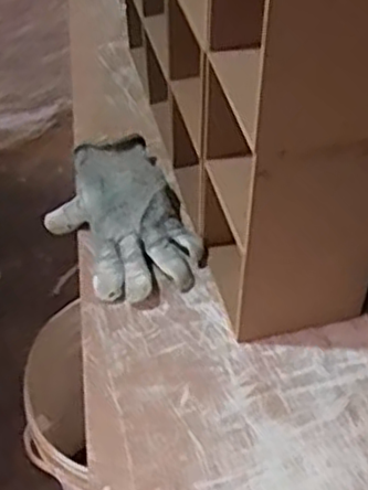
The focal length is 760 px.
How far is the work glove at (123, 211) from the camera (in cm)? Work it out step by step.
Edges: (102, 143), (185, 291)
Real size ~ 16.0 cm
Apparent size = sqrt((185 - 102)**2 + (291 - 143)**2) = 170 px
Distance = focal length * real size / apparent size = 760 * 16.0 / 170 = 71.5 cm
